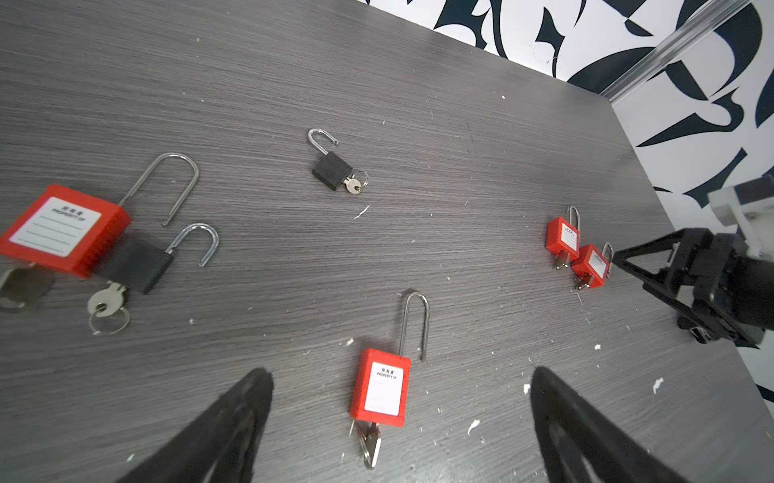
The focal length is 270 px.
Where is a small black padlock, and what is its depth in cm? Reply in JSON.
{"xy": [331, 170], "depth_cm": 27.0}
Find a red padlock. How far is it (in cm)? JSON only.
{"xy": [377, 408], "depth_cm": 20.0}
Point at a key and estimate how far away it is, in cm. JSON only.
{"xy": [106, 302], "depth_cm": 17.4}
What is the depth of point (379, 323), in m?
0.246
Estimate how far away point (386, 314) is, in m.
0.251
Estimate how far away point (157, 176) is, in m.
0.217
